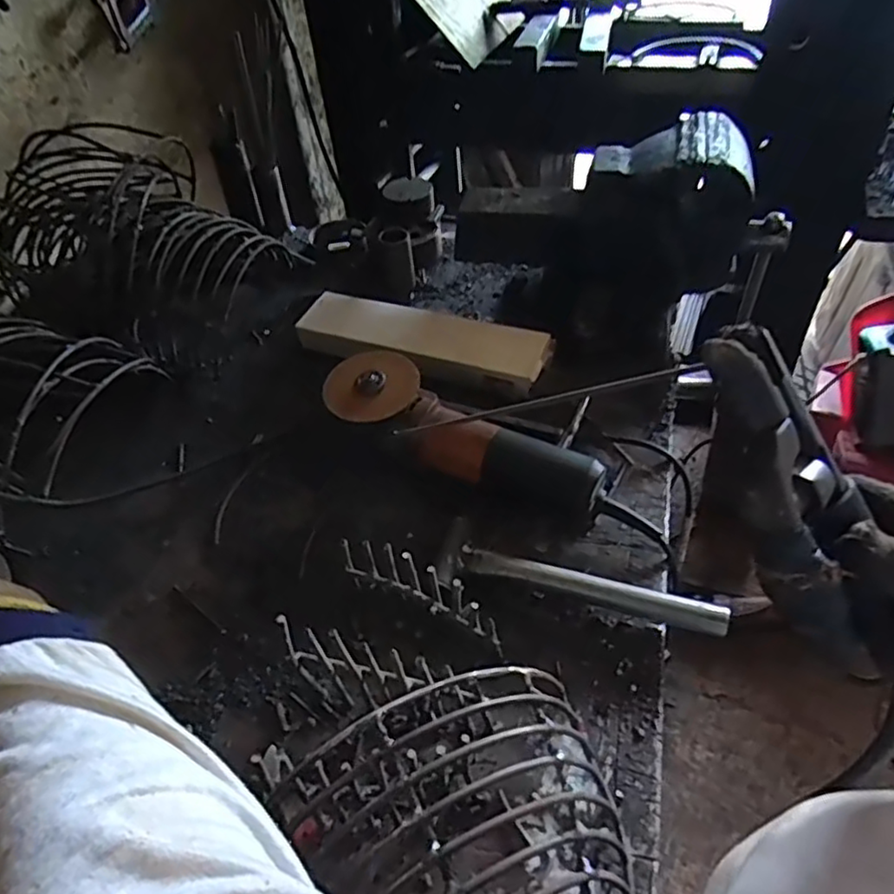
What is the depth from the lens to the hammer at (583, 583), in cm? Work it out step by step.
Edges: (443, 542), (722, 637)
Real size parallel to the image plane ≈ 24.9 cm
Size in pixels = √((722 − 443)² + (637 − 542)²) = 295 px
Focal length ≈ 650 px
Depth = focal length × real size / size in pixels = 650 × 24.9 / 295 = 54.9 cm
